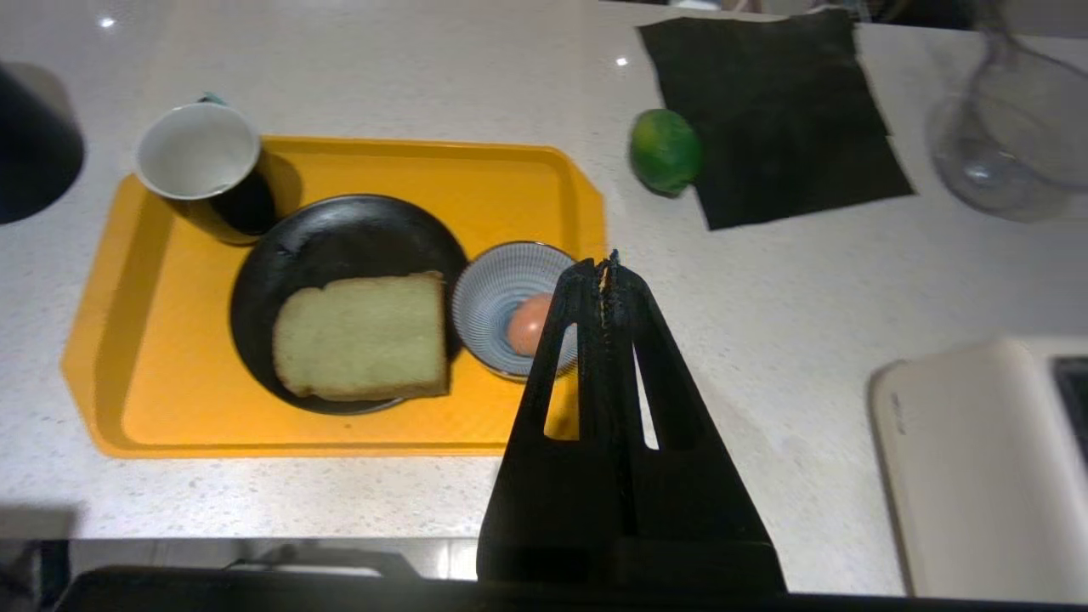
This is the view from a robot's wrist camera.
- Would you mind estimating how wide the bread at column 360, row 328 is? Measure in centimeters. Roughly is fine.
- 14 centimeters.
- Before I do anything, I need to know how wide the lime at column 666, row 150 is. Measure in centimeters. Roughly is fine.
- 7 centimeters.
